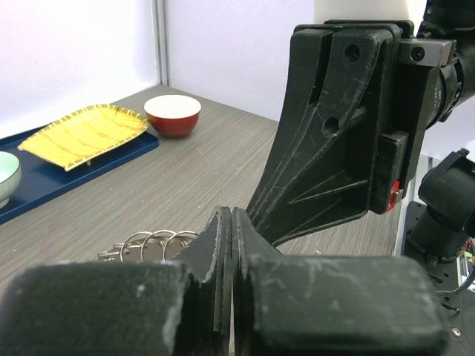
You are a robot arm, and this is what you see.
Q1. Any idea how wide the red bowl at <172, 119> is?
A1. It measures about 10 cm.

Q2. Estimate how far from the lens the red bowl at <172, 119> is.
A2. It's about 57 cm away.

